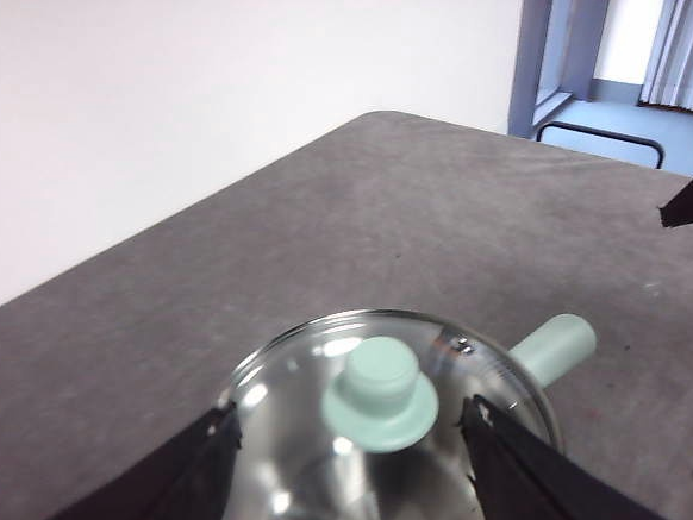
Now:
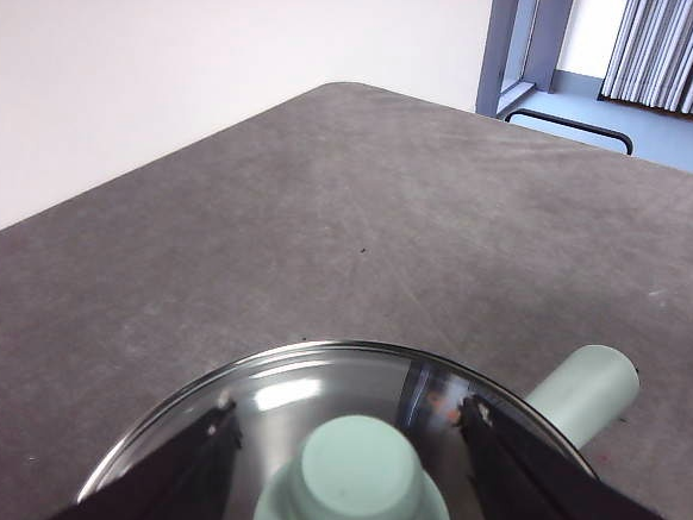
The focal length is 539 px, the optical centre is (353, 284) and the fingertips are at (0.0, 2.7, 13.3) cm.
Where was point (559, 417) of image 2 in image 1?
[529, 363]
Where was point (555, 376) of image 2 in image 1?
[530, 336]
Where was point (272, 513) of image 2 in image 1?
[334, 394]
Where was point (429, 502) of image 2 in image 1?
[423, 383]
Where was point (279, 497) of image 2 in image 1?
[338, 384]
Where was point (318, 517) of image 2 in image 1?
[360, 385]
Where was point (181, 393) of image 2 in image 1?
[276, 339]
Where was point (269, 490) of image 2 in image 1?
[332, 384]
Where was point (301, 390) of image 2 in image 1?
[351, 343]
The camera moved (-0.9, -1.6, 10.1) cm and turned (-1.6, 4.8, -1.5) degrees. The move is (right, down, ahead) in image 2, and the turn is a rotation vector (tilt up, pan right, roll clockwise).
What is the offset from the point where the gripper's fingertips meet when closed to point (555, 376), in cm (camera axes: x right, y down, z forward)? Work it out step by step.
Match in image 1: (530, 336)
Lens distortion: small
Without the rotation = (530, 336) rotated by (1.6, -4.8, 1.5) degrees = (480, 324)
Disparity in x = 480 - 555 = -75 px
Pixels from centre = 480 - 353 = 127 px
Depth = (focal length * move right - pixels from centre * move ahead) / disparity = (539 * (-0.9) - 127 * 10.1) / (-75) = (-485.1 - 1282.7) / (-75) = -1767.8 / (-75) = 23.6 cm
Right of the camera = (x - centre x) * depth / focal length = (555 - 353) * 23.6 / 539 = 8.8 cm
Down from the camera = (y - centre y) * depth / focal length = (376 - 284) * 23.6 / 539 = 4.0 cm
Offset = (right, down, depth) - fingertips = (8.8, 4.0, 23.6) - (0.0, 2.7, 13.3) = (8.8, 1.3, 10.3) cm
Is that point where the fingertips would close? no
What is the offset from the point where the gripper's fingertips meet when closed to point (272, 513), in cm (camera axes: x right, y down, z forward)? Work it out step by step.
Match in image 1: (334, 394)
Lens distortion: small
Without the rotation = (334, 394) rotated by (1.6, -4.8, 1.5) degrees = (286, 378)
Disparity in y = 378 - 513 = -135 px
Pixels from centre = 378 - 284 = 94 px
Depth = (focal length * move down - pixels from centre * move ahead) / disparity = (539 * (-1.6) - 94 * 10.1) / (-135) = (-862.4 - 949.4) / (-135) = -1811.8 / (-135) = 13.4 cm
Right of the camera = (x - centre x) * depth / focal length = (272 - 353) * 13.4 / 539 = -2.0 cm
Down from the camera = (y - centre y) * depth / focal length = (513 - 284) * 13.4 / 539 = 5.7 cm
Offset = (right, down, depth) - fingertips = (-2.0, 5.7, 13.4) - (0.0, 2.7, 13.3) = (-2.0, 3.0, 0.1) cm
Is that point where the fingertips would close? no
